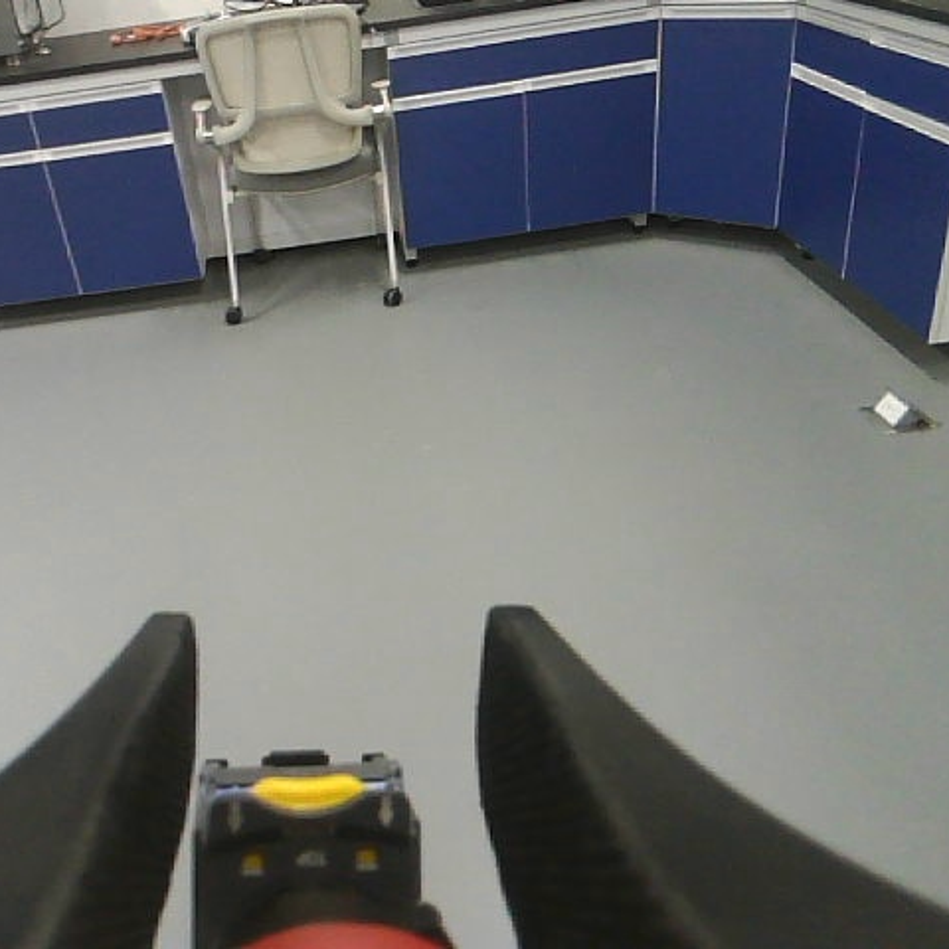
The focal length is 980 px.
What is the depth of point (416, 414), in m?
2.330
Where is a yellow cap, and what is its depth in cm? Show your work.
Position in the image: (321, 791)
Endpoints: (256, 796), (362, 790)
Apparent span = √((362 − 256)² + (796 − 790)²) = 106 px
True span ≈ 1.5 cm
Distance from the camera = focal length × true span / apparent span = 980 × 1.5 / 106 = 13.9 cm
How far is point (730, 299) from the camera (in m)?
2.645
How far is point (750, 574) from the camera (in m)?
1.695
